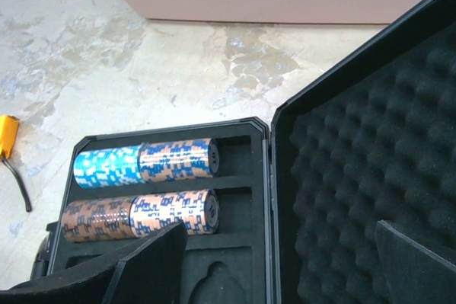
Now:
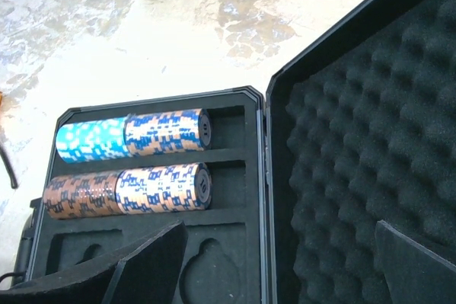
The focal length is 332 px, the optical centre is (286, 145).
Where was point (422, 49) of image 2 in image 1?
[414, 91]
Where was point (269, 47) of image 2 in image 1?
[273, 79]
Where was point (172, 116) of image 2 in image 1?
[183, 145]
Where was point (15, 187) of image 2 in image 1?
[29, 210]
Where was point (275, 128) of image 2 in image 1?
[279, 157]
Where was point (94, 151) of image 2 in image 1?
[109, 177]
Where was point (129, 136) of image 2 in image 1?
[142, 163]
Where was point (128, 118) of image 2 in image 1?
[142, 146]
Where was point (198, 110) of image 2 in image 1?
[208, 140]
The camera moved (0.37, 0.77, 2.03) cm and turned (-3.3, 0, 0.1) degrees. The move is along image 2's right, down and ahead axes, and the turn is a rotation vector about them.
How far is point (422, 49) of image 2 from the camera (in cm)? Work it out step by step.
Match in image 1: (414, 91)
Lens distortion: small
Without the rotation = (414, 91) rotated by (3.3, 0, -0.1) degrees = (415, 71)
Parallax in y = 71 - 49 = 22 px
Pixels from centre = 71 - 145 = -74 px
Depth = (focal length × move down - pixels from centre × move ahead) / parallax = (332 × 0.77 - (-74) × 2.03) / 22 = (255.64 - (-150.22)) / 22 = 405.86 / 22 = 18.4 cm
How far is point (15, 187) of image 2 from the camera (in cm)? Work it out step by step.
Match in image 1: (29, 210)
Lens distortion: small
Without the rotation = (29, 210) rotated by (3.3, 0, -0.1) degrees = (32, 191)
Parallax in x = 32 - 15 = 17 px
Pixels from centre = 32 - 286 = -254 px
Depth = (focal length × move right - pixels from centre × move ahead) / parallax = (332 × 0.37 - (-254) × 2.03) / 17 = (122.84 - (-515.62)) / 17 = 638.46 / 17 = 37.6 cm
